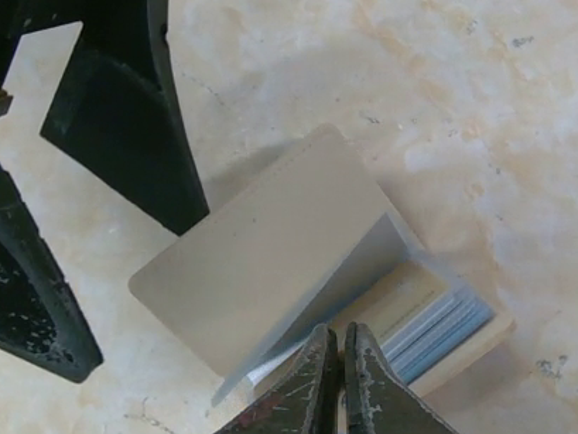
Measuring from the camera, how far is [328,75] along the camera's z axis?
30.9cm

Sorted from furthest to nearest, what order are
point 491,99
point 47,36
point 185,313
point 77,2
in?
point 47,36, point 491,99, point 185,313, point 77,2

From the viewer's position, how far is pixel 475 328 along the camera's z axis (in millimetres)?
202

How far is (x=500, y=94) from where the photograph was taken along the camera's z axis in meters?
0.281

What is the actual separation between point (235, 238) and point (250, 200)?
0.016m

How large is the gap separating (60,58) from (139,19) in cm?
15.1

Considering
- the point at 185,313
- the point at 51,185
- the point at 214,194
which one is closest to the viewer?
the point at 185,313

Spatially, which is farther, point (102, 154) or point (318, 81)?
point (318, 81)

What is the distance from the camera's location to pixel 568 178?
26.0cm

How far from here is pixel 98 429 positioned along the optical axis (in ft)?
0.918

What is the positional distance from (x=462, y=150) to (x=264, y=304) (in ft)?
0.375

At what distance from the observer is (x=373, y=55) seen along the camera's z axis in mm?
306

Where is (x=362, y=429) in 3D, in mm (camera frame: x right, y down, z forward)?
(11, 31, 86)

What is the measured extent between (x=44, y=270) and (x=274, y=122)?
165 millimetres

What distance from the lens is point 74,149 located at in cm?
25.6

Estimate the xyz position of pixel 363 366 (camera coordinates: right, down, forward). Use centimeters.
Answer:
(1.4, 2.8, 11.2)

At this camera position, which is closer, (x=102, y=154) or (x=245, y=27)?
(x=102, y=154)

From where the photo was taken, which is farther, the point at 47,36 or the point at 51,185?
the point at 47,36

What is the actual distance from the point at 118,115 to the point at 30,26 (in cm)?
4.6

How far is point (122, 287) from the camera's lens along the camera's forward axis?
0.986 feet

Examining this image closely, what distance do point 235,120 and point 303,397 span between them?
0.232 meters

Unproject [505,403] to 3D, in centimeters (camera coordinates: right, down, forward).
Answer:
(8.8, 7.6, 23.7)

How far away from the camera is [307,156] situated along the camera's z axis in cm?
24.6
